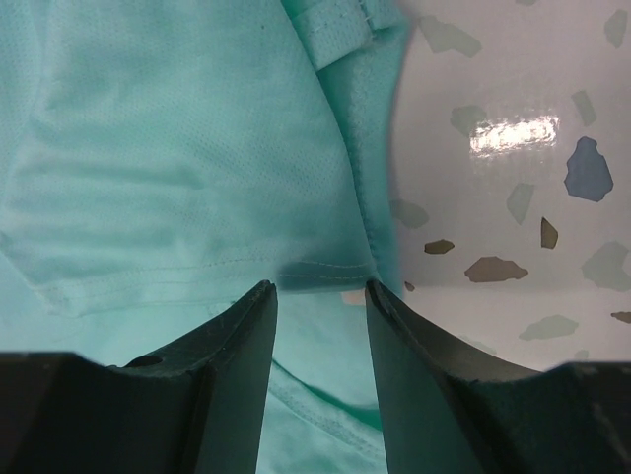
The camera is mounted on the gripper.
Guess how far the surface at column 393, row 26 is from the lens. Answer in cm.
10.7 cm
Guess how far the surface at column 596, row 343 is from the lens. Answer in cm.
15.0 cm
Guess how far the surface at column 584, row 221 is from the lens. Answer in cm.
12.6 cm
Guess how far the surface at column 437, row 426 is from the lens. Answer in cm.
6.0 cm
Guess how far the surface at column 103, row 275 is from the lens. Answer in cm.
17.9 cm
